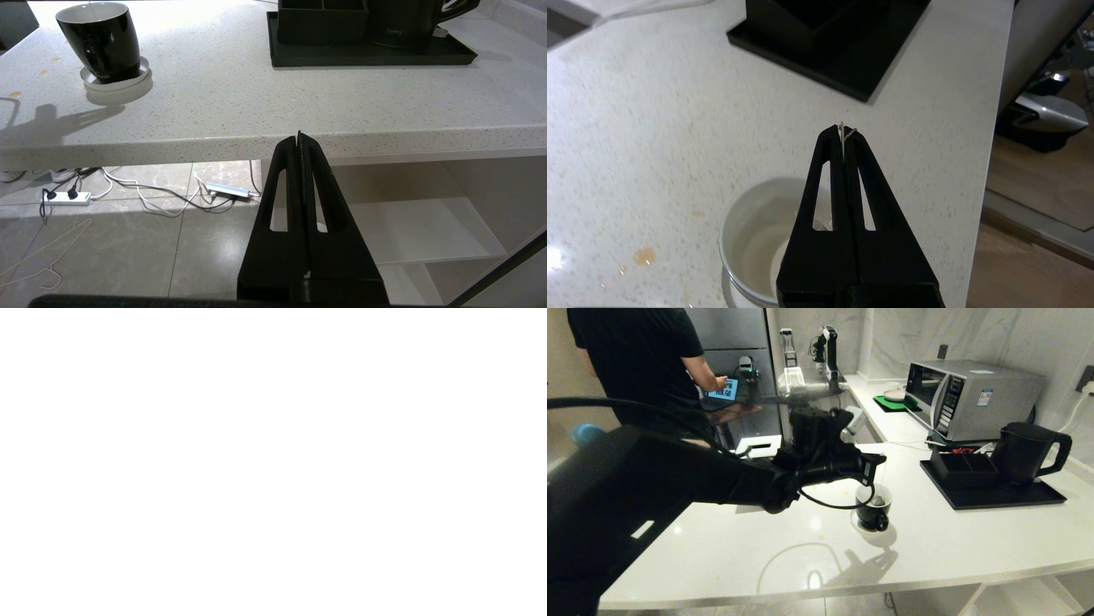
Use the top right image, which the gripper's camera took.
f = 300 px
The 3D distance between the cup seen at 753,241 and the spot at pixel 962,153 comes to 304 mm.
Measured from the camera, the closer of the cup seen at 753,241 and the spot at pixel 962,153 is the cup seen at 753,241.
The real-world distance between the spot at pixel 704,8 and the spot at pixel 1091,145 is approximately 2145 mm.
The distance between the lens and the spot at pixel 704,8 is 516 mm.
From where the picture was taken, the spot at pixel 608,171 is about 314 mm away.
